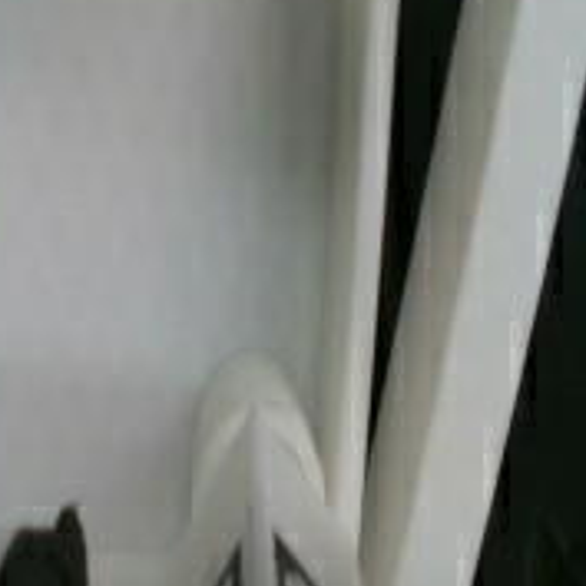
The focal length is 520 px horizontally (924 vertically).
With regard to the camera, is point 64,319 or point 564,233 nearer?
point 64,319

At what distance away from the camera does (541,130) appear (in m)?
0.12

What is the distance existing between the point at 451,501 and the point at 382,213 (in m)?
0.05

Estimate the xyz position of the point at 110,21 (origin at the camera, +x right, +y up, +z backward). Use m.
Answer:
(-0.046, 0.039, -0.131)

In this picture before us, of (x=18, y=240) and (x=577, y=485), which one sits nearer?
(x=18, y=240)

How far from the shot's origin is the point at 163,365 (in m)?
0.14

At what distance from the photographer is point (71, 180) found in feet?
0.44

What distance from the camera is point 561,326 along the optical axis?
0.17m

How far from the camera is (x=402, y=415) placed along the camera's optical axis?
5.66 inches

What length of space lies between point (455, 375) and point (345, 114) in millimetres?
49

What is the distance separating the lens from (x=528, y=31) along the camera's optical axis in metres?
0.12

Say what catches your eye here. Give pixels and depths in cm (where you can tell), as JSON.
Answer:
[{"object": "upright leg", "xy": [259, 471]}, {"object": "tabletop", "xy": [100, 223], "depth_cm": 13.7}]

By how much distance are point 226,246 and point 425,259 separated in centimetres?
5.5

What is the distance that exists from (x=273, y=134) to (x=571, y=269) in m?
0.10

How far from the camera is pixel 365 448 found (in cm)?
15.1

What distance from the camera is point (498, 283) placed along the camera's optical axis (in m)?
0.13

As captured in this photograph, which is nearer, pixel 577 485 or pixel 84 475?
pixel 84 475

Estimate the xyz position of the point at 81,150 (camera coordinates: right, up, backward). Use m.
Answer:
(-0.055, 0.021, -0.134)
